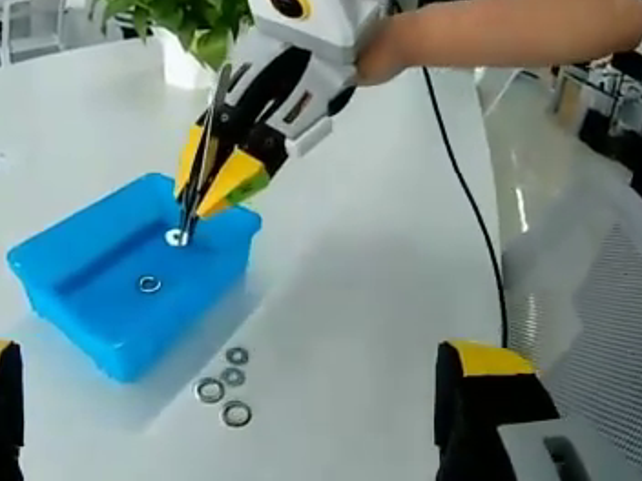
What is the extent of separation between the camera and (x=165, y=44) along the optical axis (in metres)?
0.658

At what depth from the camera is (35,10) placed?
1.575 metres

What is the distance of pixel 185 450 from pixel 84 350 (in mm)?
92

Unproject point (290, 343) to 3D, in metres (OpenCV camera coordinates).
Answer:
(-0.020, 0.077, 0.279)

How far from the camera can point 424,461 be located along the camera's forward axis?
8.61 inches

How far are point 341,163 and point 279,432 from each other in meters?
0.397

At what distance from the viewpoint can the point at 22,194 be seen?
0.330 m

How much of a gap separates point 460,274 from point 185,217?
28.5 centimetres

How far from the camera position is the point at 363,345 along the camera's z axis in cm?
29.2

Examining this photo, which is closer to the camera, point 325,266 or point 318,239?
point 325,266

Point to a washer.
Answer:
(177, 235)

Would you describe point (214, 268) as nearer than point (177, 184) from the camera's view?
No

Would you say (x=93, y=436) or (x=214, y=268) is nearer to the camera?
(x=93, y=436)

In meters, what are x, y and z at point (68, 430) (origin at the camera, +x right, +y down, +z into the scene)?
(-0.139, 0.124, 0.175)

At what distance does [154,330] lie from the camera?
0.215m

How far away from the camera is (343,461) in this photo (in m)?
0.212

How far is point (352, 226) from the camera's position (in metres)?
0.419

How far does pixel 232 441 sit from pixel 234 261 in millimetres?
139
